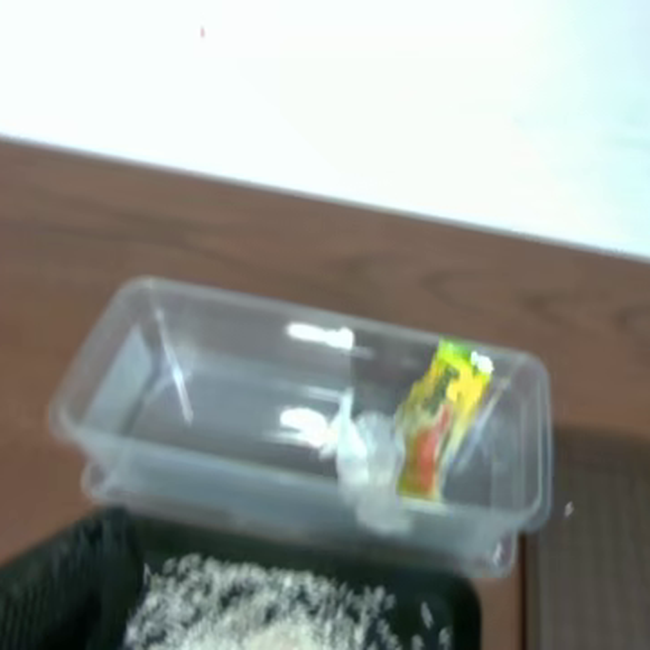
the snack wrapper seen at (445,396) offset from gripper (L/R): 3 centimetres to the right.
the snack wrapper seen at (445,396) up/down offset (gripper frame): 17 centimetres down.
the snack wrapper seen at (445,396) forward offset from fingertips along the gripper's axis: 30 centimetres.
